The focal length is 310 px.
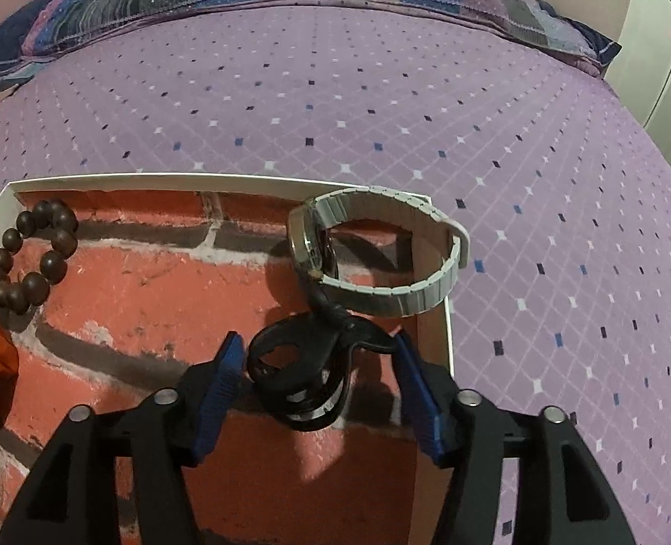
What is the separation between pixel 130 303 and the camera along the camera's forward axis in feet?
0.460

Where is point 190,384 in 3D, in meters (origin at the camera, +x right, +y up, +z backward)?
(-0.040, -0.032, -0.076)

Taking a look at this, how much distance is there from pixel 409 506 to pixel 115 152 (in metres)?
0.319

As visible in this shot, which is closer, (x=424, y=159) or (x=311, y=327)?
(x=311, y=327)

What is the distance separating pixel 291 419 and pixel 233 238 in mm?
104

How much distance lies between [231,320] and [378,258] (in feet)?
0.270

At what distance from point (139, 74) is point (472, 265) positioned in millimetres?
448

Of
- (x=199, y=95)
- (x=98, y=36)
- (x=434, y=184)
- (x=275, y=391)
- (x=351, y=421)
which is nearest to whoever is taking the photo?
(x=275, y=391)

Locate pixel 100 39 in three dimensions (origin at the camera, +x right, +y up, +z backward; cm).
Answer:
(-60.1, 60.7, -44.9)

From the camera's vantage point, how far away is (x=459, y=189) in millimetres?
206

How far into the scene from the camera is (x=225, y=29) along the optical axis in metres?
0.392

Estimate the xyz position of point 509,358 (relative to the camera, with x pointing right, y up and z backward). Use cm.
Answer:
(9.5, -4.7, -14.6)

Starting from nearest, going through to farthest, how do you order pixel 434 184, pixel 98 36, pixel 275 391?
1. pixel 275 391
2. pixel 434 184
3. pixel 98 36

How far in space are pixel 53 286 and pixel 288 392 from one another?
0.171 m

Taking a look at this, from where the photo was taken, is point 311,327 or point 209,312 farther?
point 209,312

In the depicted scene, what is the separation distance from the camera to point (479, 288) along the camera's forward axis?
166 mm

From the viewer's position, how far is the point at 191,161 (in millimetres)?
198

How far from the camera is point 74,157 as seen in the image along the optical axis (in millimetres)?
201

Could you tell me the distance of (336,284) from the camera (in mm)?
115

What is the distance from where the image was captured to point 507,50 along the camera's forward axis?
1.560ft

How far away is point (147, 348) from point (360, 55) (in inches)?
15.45

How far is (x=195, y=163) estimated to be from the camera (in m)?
0.197

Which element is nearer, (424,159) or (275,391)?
(275,391)
